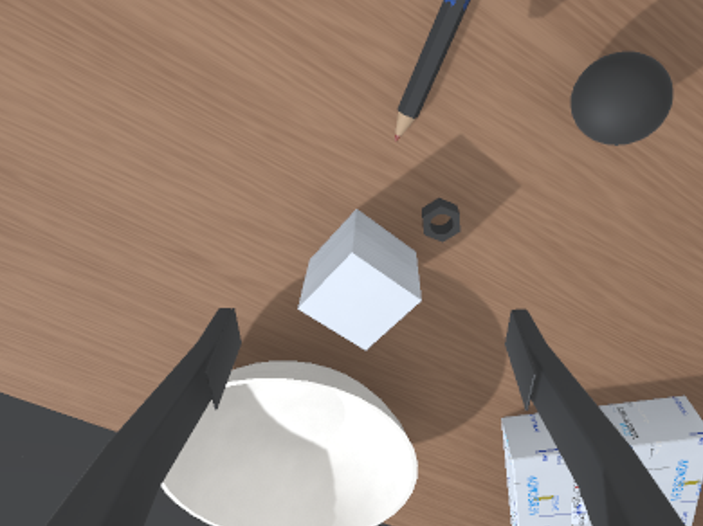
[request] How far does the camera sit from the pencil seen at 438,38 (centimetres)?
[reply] 18.6 cm
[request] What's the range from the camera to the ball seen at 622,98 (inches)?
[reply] 6.7 in
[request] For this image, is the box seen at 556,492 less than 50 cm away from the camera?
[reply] Yes
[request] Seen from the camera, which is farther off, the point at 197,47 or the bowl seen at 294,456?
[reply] The bowl seen at 294,456
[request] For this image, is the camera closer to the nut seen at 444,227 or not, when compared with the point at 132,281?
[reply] Yes
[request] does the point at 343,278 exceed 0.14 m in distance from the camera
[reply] Yes
